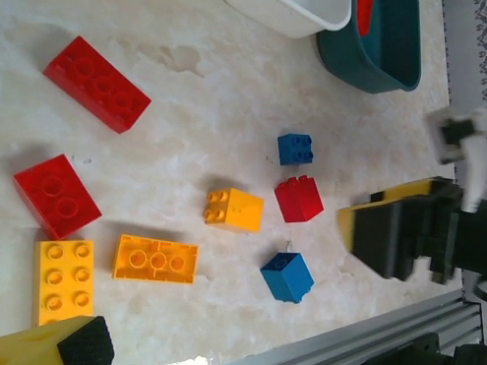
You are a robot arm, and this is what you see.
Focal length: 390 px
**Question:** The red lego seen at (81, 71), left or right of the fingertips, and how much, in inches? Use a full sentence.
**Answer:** In the left-right direction, the red lego seen at (81, 71) is displaced from the claw by 5.9 inches to the left.

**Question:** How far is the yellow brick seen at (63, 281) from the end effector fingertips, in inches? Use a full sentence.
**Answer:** From the end effector fingertips to the yellow brick seen at (63, 281) it is 8.5 inches.

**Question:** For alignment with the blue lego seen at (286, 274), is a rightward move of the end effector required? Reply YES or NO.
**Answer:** NO.

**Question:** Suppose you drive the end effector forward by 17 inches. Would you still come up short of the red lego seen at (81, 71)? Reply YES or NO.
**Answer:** NO.

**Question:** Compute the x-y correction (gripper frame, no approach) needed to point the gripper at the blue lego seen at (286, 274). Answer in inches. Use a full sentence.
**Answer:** It's 0.5 inches to the left and 6.3 inches down in the gripper's frame.

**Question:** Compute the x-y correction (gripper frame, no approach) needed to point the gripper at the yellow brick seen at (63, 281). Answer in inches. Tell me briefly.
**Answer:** Shift 6.0 inches to the left and 3.3 inches down.

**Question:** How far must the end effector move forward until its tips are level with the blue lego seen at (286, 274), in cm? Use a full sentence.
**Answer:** The along-axis distance from the fingertips to the blue lego seen at (286, 274) works out to 23.3 centimeters.

